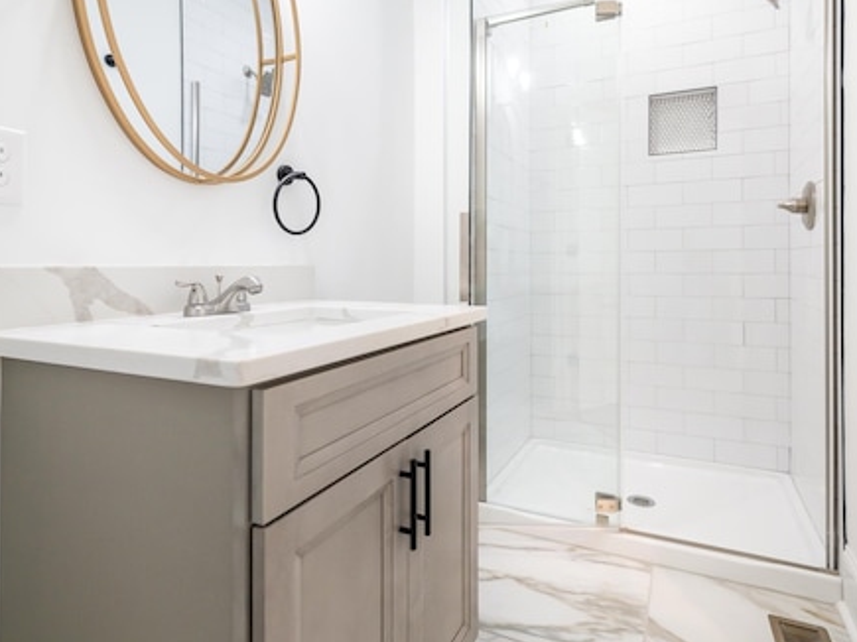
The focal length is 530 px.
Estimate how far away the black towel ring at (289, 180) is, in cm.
146.8
